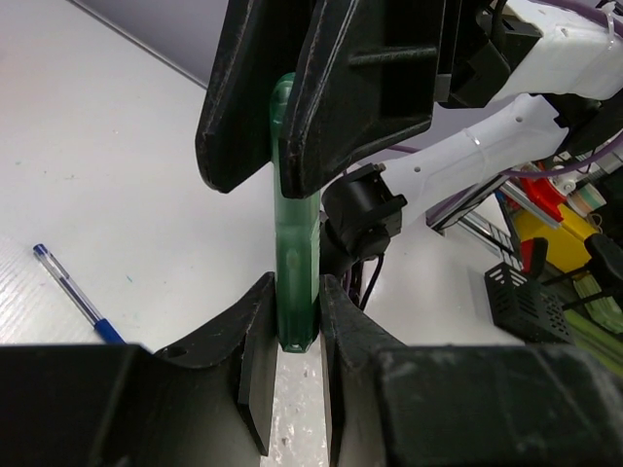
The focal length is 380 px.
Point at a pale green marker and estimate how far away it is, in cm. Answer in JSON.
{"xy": [297, 216], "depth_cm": 10.4}
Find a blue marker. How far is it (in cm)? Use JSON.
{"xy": [102, 326], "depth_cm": 30.3}
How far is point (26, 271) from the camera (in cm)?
30.0
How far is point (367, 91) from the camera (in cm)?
10.7
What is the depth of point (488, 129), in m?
0.399
